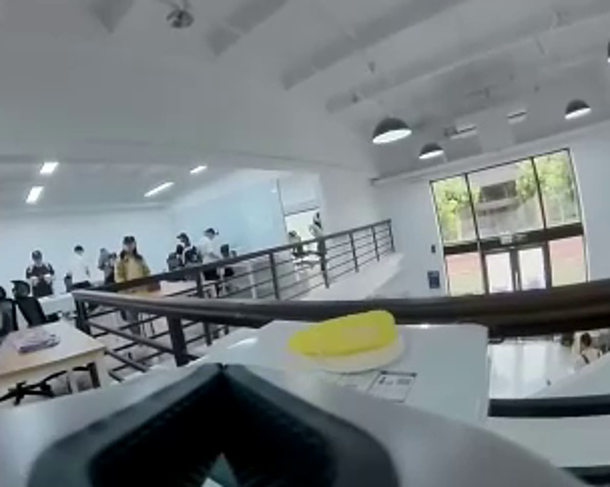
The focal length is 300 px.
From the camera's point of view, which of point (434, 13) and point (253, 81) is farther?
point (253, 81)

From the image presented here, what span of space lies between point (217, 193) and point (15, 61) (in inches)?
170.60

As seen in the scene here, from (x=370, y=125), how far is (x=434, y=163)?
163.3cm

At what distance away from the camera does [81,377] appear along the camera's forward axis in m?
2.23

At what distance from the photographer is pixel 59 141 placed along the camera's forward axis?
1.83m

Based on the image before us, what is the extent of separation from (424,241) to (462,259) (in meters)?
1.10

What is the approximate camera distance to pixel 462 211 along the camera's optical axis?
7.00 metres

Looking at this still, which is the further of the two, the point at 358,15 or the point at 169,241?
the point at 169,241

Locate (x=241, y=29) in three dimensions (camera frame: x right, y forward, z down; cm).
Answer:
(-62.0, 289.5, -244.3)

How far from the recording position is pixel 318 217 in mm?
5478

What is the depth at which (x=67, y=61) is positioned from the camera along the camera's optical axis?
183.8cm

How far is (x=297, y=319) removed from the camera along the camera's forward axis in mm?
799

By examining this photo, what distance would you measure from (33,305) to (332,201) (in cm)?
479.9

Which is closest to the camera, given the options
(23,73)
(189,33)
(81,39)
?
(23,73)

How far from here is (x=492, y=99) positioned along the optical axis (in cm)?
528.6

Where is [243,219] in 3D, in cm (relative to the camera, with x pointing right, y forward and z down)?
(-113.9, 561.6, -44.5)

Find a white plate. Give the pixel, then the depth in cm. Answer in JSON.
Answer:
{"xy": [358, 361], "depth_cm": 44.3}

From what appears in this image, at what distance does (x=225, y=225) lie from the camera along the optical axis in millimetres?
5704
